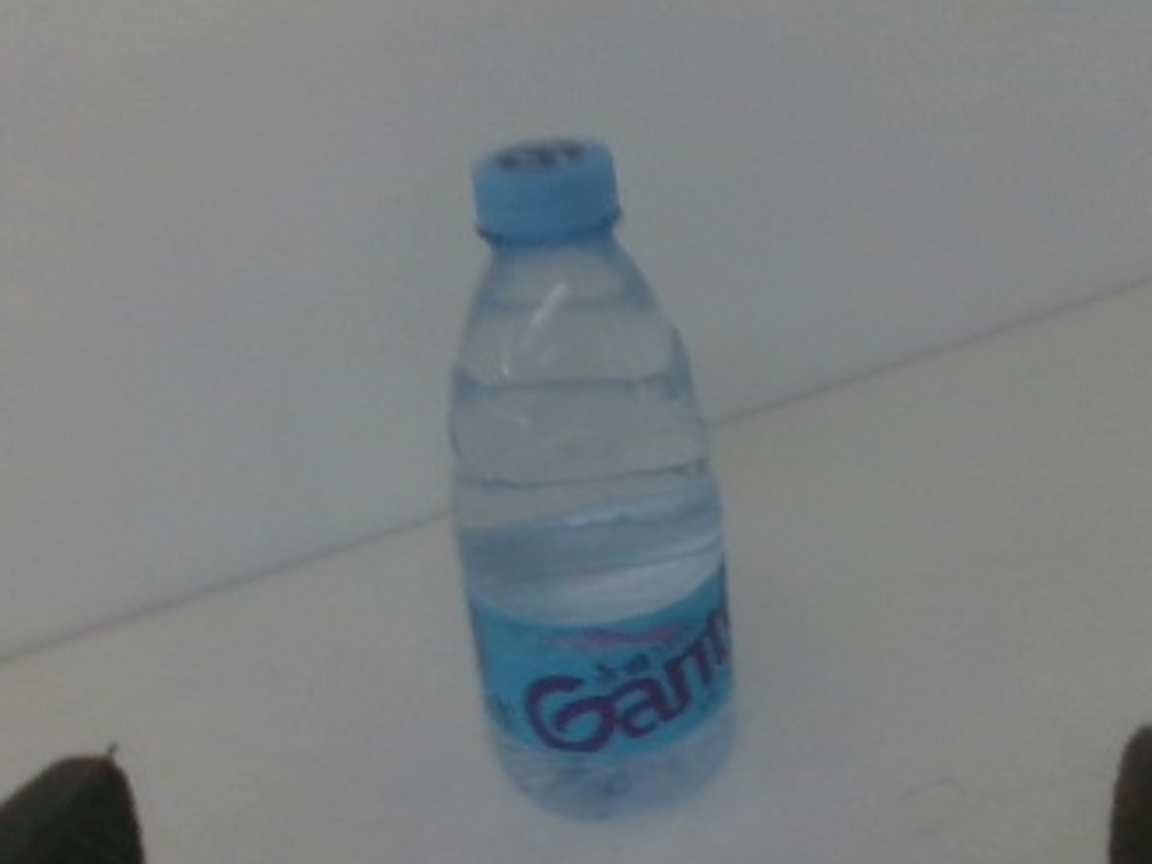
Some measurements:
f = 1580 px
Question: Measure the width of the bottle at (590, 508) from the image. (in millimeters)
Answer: Probably around 62 millimeters.

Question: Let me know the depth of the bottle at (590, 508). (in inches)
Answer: The depth is 14.2 inches.

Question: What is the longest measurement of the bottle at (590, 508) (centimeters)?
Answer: It comes to about 16.7 centimeters.

